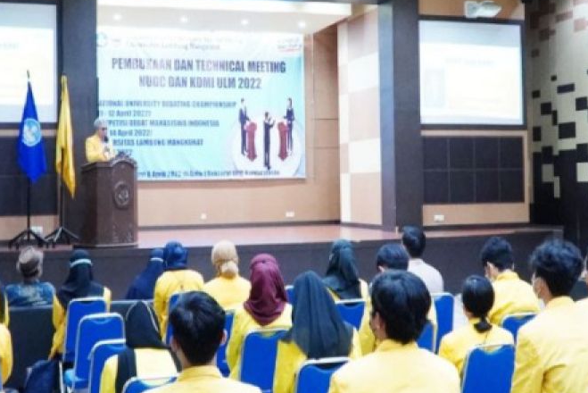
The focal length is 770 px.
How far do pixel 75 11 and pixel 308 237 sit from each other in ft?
13.7

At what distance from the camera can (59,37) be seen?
31.1 feet

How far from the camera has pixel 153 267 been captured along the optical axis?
5.37m

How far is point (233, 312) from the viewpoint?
4.27 m

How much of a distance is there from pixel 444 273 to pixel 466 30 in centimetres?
375

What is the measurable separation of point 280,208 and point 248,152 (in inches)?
44.7

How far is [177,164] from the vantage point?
1182 cm

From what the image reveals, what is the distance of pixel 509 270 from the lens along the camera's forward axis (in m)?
4.42

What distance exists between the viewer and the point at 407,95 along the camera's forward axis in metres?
10.9

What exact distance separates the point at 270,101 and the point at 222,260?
7888 mm

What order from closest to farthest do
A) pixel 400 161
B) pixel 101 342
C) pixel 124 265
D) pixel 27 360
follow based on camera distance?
pixel 101 342 → pixel 27 360 → pixel 124 265 → pixel 400 161

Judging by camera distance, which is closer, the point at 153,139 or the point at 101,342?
the point at 101,342

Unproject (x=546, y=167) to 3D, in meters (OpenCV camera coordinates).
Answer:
(4.19, -0.49, 12.90)

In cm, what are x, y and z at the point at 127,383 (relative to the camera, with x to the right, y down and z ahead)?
(-56, 62, 258)

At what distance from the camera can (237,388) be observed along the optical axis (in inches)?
83.0

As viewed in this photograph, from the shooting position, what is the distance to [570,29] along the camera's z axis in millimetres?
12295

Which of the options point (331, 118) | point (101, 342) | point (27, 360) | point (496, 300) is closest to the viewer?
point (101, 342)

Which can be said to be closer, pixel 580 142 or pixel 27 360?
pixel 27 360

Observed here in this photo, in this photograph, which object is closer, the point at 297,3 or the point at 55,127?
the point at 55,127

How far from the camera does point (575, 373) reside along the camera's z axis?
8.30ft

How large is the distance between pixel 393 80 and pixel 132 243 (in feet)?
15.0

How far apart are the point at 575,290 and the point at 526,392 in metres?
4.36

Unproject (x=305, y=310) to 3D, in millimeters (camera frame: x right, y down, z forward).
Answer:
(45, 460, 3143)
